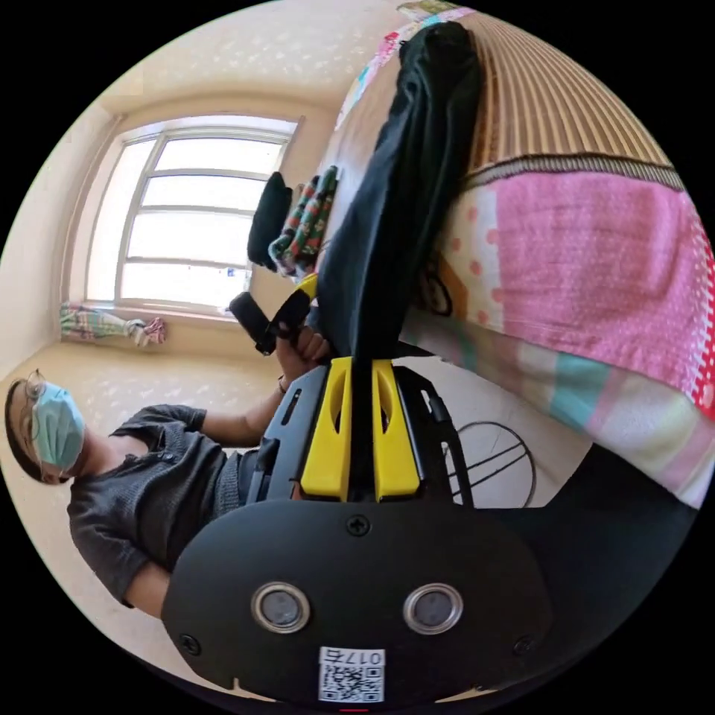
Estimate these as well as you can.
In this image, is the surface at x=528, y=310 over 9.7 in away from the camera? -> No
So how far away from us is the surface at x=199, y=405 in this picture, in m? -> 1.143 m or so.
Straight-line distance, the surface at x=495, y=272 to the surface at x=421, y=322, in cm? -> Approximately 11.8 cm.
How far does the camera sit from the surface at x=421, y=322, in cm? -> It's 22.7 cm away.
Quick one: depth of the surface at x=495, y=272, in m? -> 0.110 m or so.
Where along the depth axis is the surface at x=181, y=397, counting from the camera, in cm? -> Depth: 114.4 cm.
